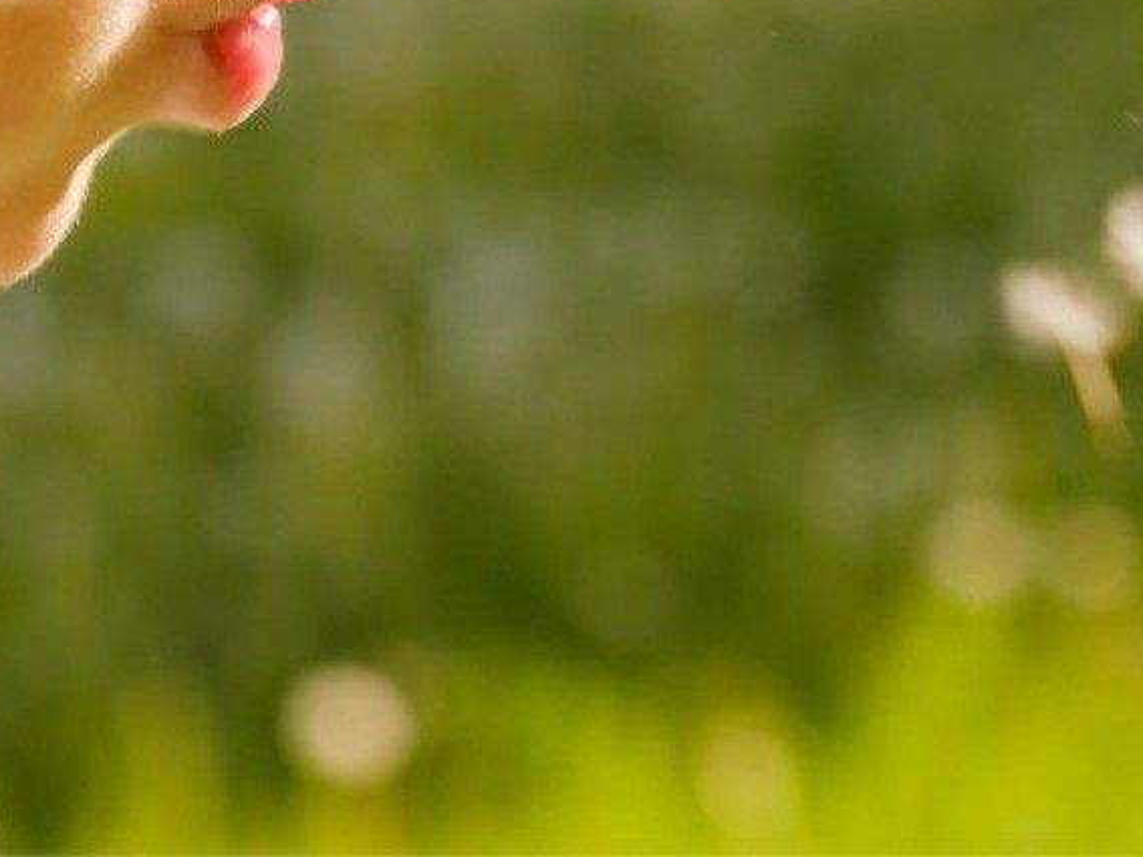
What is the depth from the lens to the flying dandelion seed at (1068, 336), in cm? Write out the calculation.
Edges: (1000, 278), (1126, 431)
True size across the line of sight ≈ 2.1 cm
Size in the image = √((1126 - 1000)² + (431 - 278)²) = 198 px
Focal length ≈ 8540 px
Distance = focal length · true size / size in the image = 8540 · 2.1 / 198 = 90.6 cm
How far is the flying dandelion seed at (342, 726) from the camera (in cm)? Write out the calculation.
Edges: (281, 726), (419, 726)
True size across the line of sight ≈ 2.2 cm
Size in the image = 419 - 281 = 138 px
Distance = focal length · true size / size in the image = 8540 · 2.2 / 138 = 136.1 cm
